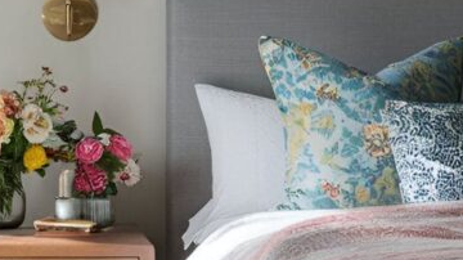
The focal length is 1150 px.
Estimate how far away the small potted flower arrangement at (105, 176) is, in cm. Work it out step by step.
Opposite edges: (96, 113), (97, 224)
Physical size ≈ 31.7 cm
Apparent size = √((97 - 96)² + (224 - 113)²) = 111 px
Depth = focal length · physical size / apparent size = 1150 · 31.7 / 111 = 328.4 cm
